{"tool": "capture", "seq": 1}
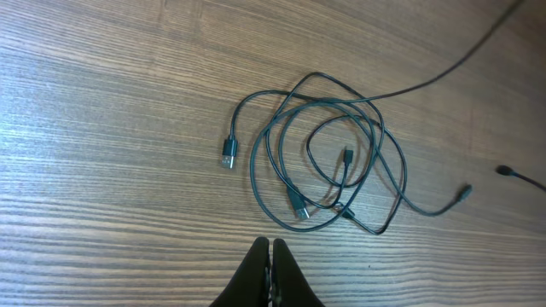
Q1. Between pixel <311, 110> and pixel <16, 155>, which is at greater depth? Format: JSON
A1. {"result": "pixel <311, 110>"}

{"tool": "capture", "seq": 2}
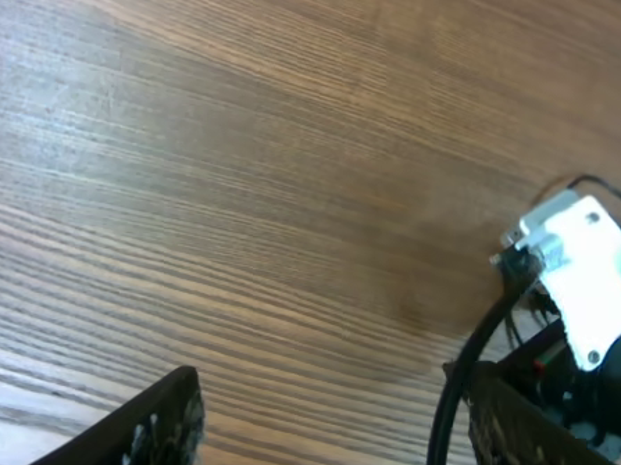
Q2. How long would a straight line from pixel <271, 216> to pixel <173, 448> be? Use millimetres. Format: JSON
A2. {"result_mm": 216}

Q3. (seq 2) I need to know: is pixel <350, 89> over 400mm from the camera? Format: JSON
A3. {"result": false}

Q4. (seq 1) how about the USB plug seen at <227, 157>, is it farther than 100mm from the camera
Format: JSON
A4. {"result": true}

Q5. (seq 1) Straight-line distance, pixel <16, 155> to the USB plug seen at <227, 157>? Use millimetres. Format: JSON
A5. {"result_mm": 175}

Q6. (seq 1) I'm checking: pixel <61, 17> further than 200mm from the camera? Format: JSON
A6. {"result": true}

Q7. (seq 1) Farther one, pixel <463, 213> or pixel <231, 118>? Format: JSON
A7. {"result": "pixel <463, 213>"}

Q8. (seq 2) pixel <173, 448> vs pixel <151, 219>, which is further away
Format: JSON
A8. {"result": "pixel <151, 219>"}

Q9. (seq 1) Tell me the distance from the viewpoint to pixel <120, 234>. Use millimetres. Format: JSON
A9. {"result_mm": 247}

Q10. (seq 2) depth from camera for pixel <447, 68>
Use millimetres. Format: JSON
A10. {"result_mm": 306}

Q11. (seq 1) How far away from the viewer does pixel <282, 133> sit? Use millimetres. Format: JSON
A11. {"result_mm": 316}

